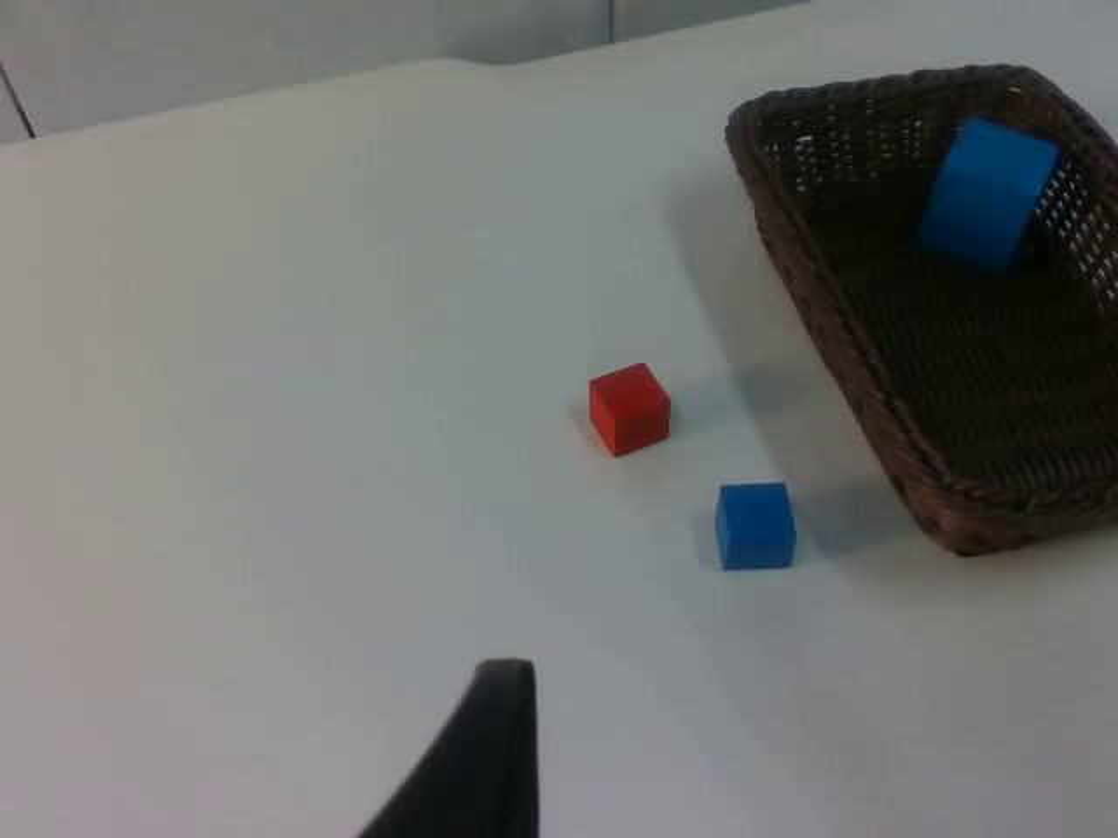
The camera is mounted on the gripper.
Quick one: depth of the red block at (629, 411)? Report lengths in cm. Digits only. 49.4
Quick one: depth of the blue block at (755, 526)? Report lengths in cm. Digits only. 45.1
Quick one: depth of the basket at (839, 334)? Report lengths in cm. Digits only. 47.0
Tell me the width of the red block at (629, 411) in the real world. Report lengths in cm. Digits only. 4.1
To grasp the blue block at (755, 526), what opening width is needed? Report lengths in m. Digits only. 0.034
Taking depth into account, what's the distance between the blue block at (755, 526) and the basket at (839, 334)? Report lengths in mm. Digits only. 94
